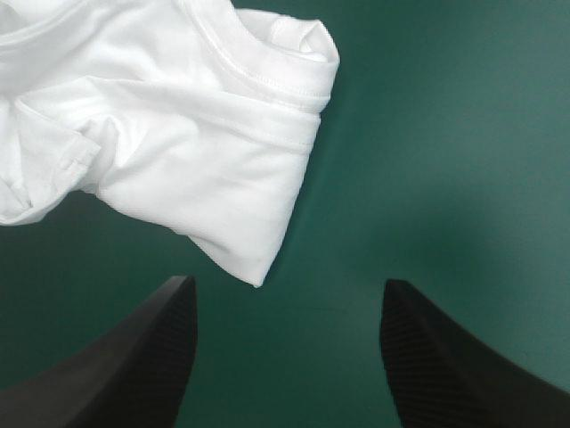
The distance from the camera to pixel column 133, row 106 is 28 centimetres.
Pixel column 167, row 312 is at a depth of 10 centimetres.
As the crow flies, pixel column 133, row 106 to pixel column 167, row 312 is 21 centimetres.
